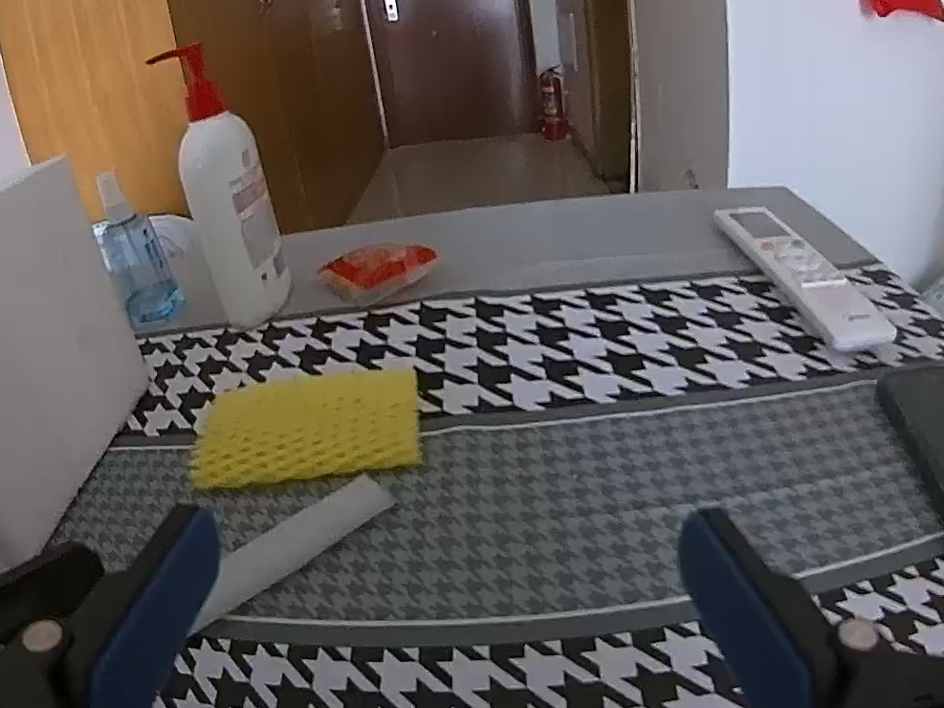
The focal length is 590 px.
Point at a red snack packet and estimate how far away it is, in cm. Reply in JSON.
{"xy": [380, 271], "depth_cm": 38.8}
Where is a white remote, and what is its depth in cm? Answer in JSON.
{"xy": [826, 297], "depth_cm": 29.4}
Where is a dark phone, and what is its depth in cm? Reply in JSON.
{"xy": [933, 418], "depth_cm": 20.7}
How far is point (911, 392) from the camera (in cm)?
22.4
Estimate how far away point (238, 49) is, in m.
1.541
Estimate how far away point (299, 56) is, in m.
2.088
